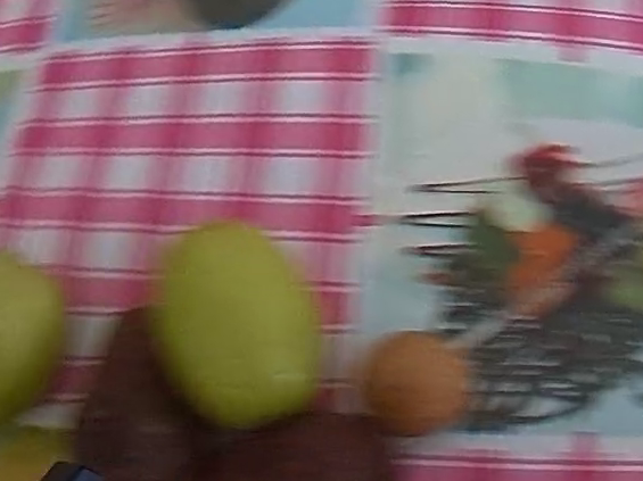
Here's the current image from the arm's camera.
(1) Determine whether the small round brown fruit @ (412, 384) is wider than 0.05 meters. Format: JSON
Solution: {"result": false}
